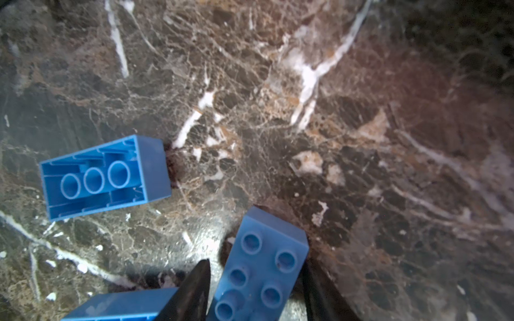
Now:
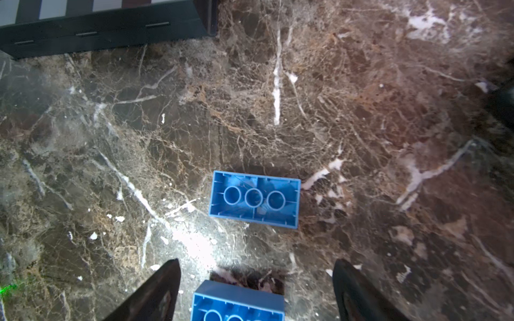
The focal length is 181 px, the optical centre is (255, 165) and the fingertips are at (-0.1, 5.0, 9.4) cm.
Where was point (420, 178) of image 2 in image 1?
[315, 77]
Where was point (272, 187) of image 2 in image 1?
[111, 158]
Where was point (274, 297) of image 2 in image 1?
[158, 293]
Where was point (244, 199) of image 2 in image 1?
[84, 186]
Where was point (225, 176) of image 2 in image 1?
[54, 164]
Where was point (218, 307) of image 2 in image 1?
out of view
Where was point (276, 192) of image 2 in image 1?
[116, 163]
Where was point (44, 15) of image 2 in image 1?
out of view
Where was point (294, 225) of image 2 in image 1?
[143, 199]
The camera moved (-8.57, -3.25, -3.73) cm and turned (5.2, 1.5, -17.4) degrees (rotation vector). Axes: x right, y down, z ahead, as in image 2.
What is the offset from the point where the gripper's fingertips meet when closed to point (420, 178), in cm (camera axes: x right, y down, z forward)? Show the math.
Same point in image 1: (315, 77)
Lens distortion: small
Corrected for the turn = (315, 77) rotated by (-5.2, -1.5, 17.4) degrees = (328, 117)
Shift in x = 328 - 420 = -92 px
Pixels from centre = 328 - 255 = 73 px
Depth = (focal length · move right - pixels from centre · move ahead) / shift = (181 · (-8.57) - 73 · (-3.73)) / (-92) = (-1551.17 - (-272.29)) / (-92) = -1278.88 / (-92) = 13.9 cm
Right of the camera ≈ 12.8 cm
Down from the camera ≈ 0.9 cm
From the fingertips = (right, down, depth) - fingertips = (12.8, 0.9, 13.9) - (-0.1, 5.0, 9.4) = (12.9, -4.1, 4.5) cm
Between the fingers? no
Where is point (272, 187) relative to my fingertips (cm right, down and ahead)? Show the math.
Same point in image 1: (111, 158)
Lens distortion: small
Corrected for the turn = (111, 158) rotated by (-5.2, -1.5, 17.4) degrees = (111, 130)
Shift in x = 111 - 272 = -161 px
Pixels from centre = 111 - 255 = -144 px
Depth = (focal length · move right - pixels from centre · move ahead) / shift = (181 · (-8.57) - (-144) · (-3.73)) / (-161) = (-1551.17 - 537.12) / (-161) = -2088.29 / (-161) = 13.0 cm
Right of the camera = (x - centre x) · depth / focal length = (272 - 255) · 13.0 / 181 = 1.2 cm
Down from the camera = (y - centre y) · depth / focal length = (187 - 165) · 13.0 / 181 = 1.6 cm
From the fingertips = (right, down, depth) - fingertips = (1.2, 1.6, 13.0) - (-0.1, 5.0, 9.4) = (1.3, -3.4, 3.6) cm
Between the fingers? no
